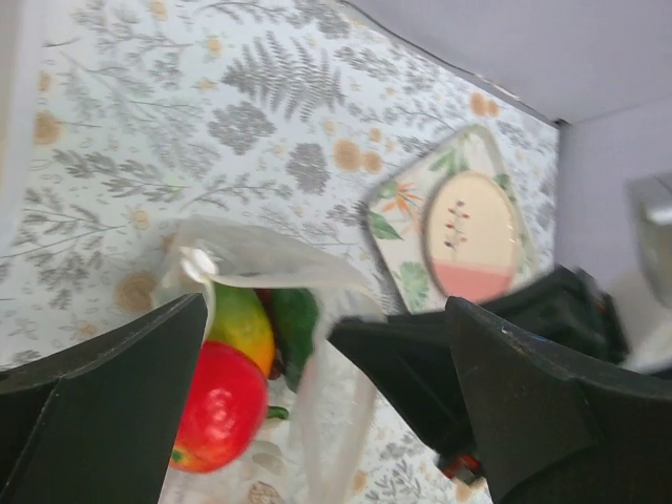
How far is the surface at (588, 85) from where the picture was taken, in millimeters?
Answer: 691 millimeters or so.
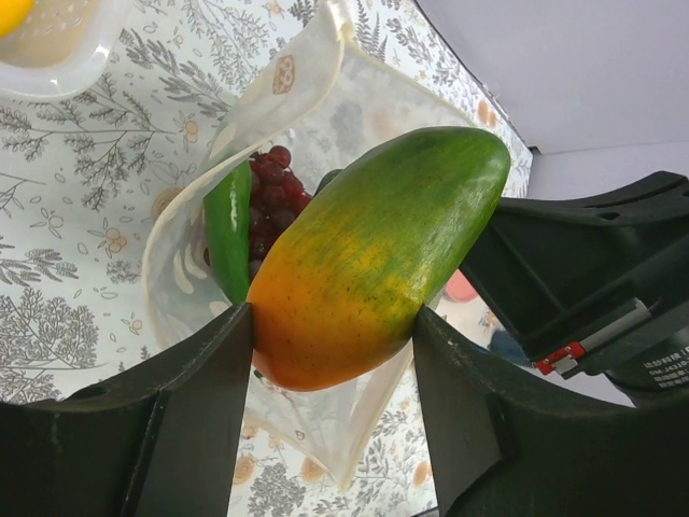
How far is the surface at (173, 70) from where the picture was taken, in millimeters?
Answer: 331 millimeters or so.
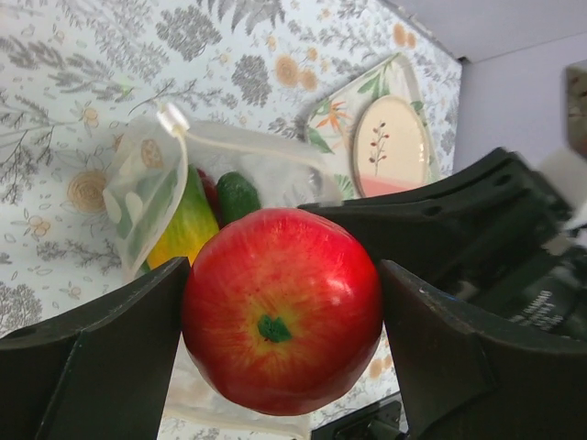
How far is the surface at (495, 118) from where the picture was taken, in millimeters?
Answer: 790 millimeters or so.
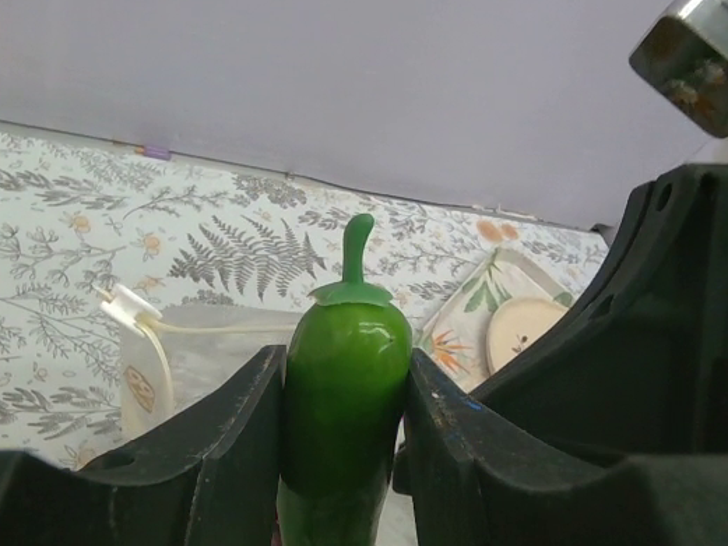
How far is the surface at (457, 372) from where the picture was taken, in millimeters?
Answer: 535 millimeters or so.
